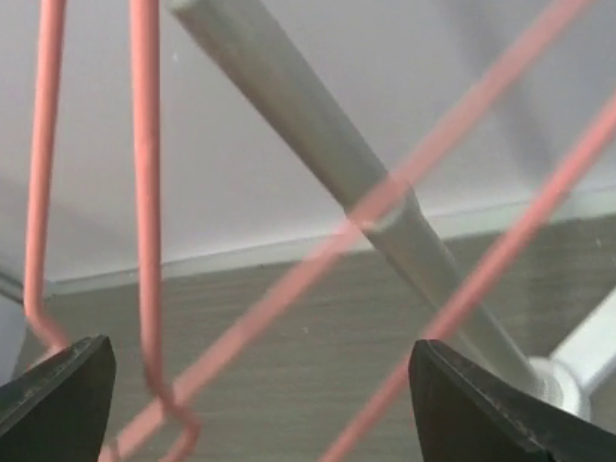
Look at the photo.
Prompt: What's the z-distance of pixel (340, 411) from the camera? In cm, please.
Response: 51.0 cm

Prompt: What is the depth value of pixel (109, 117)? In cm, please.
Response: 51.7 cm

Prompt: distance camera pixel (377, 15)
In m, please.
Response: 0.398 m

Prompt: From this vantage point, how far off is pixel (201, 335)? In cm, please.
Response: 63.2 cm

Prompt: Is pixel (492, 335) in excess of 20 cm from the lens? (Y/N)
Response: Y

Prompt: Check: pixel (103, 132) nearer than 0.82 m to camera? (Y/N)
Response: Y

